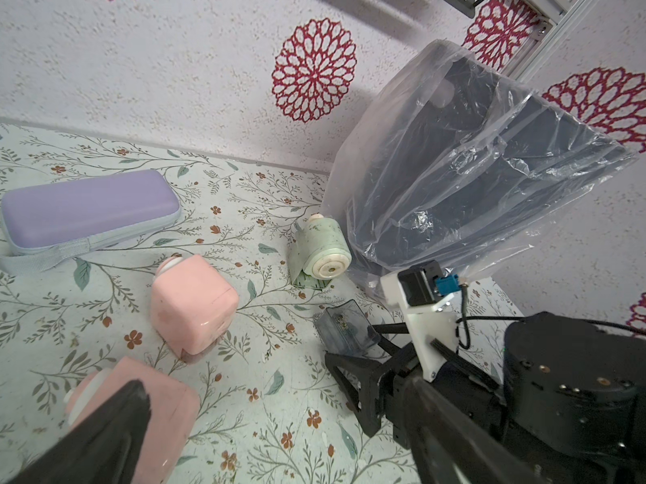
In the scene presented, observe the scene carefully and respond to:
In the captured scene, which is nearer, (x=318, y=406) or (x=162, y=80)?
(x=318, y=406)

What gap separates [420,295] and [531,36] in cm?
68.9

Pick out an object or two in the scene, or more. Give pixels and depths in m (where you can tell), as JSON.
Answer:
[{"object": "pink sharpener", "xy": [168, 410], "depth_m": 0.158}, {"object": "loose clear liner", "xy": [458, 167]}]

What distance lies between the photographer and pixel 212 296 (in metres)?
0.22

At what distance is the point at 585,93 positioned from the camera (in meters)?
0.60

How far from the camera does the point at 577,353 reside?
0.607 ft

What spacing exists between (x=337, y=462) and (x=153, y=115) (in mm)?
533

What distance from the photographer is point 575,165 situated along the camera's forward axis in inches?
11.27

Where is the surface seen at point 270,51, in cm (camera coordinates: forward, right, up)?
(44.1, -8.9, 29.9)

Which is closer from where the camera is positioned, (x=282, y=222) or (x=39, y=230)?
(x=39, y=230)

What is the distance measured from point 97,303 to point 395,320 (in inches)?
14.78

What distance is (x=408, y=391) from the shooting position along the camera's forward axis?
10.2 cm

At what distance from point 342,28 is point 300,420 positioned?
54.3cm

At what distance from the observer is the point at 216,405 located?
0.24m

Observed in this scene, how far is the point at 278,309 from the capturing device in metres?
0.34

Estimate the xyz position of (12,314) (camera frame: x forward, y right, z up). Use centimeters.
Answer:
(20.2, -27.6, -6.1)

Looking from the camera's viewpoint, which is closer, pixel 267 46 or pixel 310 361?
pixel 310 361

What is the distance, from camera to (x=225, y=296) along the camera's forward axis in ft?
0.75
